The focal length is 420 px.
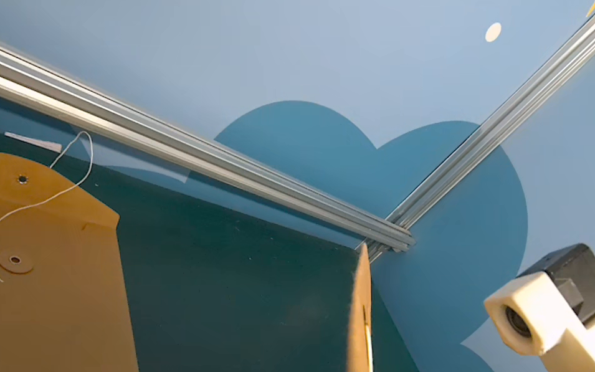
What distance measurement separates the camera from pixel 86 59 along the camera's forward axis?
1.551 ft

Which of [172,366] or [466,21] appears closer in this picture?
[172,366]

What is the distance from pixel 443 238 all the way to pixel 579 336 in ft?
1.99

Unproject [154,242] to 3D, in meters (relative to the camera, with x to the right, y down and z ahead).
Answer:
(-0.152, 0.061, 0.476)

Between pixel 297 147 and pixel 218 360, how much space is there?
0.31m

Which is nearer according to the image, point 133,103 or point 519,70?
point 133,103

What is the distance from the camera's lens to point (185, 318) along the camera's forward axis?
0.42m

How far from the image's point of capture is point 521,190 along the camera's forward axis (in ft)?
2.22

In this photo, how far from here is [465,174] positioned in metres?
0.75

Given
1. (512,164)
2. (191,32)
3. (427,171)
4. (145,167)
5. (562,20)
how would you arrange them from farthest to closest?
1. (427,171)
2. (512,164)
3. (562,20)
4. (145,167)
5. (191,32)

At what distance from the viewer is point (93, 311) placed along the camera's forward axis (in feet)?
1.21

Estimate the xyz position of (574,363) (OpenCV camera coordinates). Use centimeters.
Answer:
(12.8, 7.5, 16.7)

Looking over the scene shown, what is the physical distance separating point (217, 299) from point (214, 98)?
221mm

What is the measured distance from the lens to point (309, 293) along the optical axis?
598 mm

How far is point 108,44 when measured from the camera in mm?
470

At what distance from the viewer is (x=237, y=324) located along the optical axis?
46.3 centimetres

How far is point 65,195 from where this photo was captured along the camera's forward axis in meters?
0.42

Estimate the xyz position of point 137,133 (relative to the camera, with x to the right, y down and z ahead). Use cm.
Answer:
(-16.6, -4.5, 49.3)

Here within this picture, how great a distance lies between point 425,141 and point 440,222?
0.492 feet

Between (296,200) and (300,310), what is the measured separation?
0.517ft

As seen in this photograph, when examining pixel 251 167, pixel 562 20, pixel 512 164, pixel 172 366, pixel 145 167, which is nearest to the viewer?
pixel 172 366

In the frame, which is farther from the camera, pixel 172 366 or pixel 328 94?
pixel 328 94

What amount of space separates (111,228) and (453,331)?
0.55m
